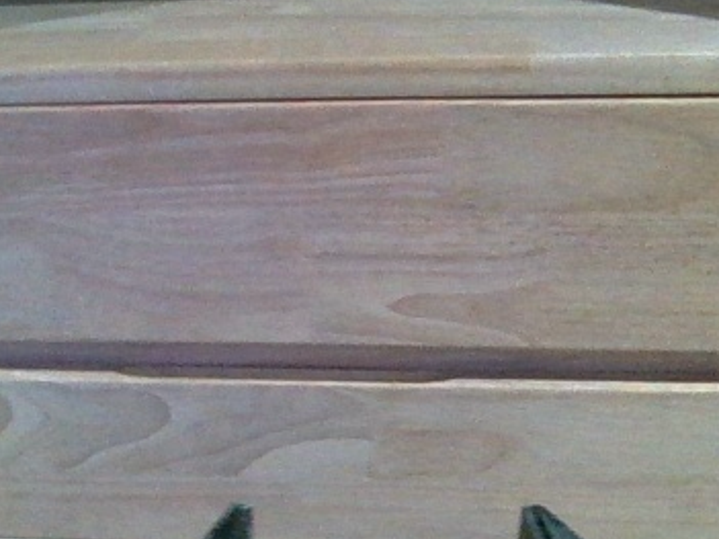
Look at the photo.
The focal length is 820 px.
From where the picture was taken, point x=664, y=515 is about 46.7 cm away.
The distance between the camera and point x=414, y=392 comes out to 43.9 cm.
Seen from the camera, point x=324, y=531 lies at a depth of 48.7 cm.
Relative to point x=638, y=126, point x=623, y=449 is further back by 8.1 cm.
Between point x=58, y=371 and point x=545, y=167, the more distant from the lens is point x=58, y=371.
